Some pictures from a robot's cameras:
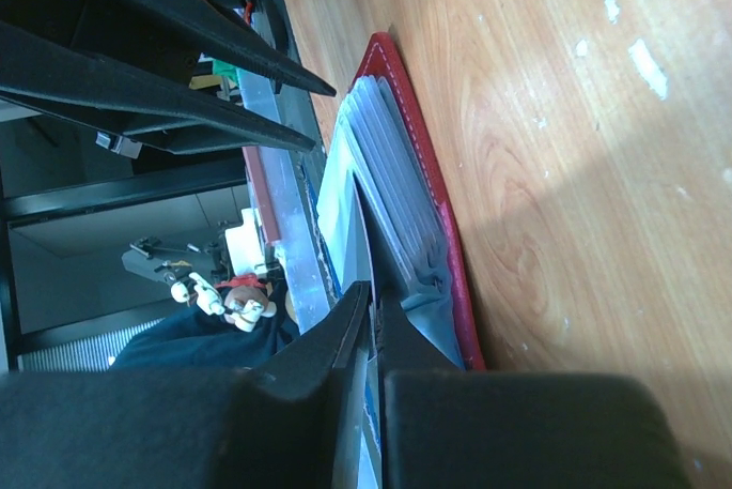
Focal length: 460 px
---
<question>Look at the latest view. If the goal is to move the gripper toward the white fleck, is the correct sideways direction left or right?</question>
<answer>Right</answer>
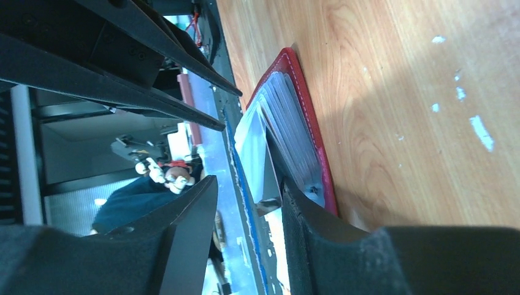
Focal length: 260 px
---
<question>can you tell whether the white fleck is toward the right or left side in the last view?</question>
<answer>Right</answer>
